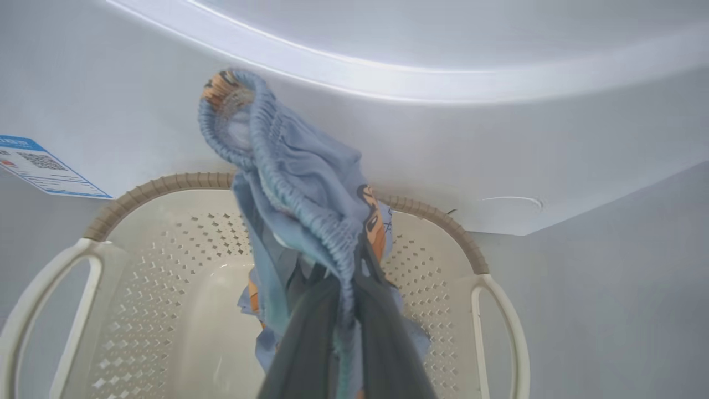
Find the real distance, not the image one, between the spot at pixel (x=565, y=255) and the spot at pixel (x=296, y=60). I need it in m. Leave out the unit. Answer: 0.477
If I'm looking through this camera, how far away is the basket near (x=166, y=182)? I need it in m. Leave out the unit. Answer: 0.193
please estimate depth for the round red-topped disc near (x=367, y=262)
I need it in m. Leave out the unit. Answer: not visible
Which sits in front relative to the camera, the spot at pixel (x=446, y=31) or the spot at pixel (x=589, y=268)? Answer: spot at pixel (x=446, y=31)
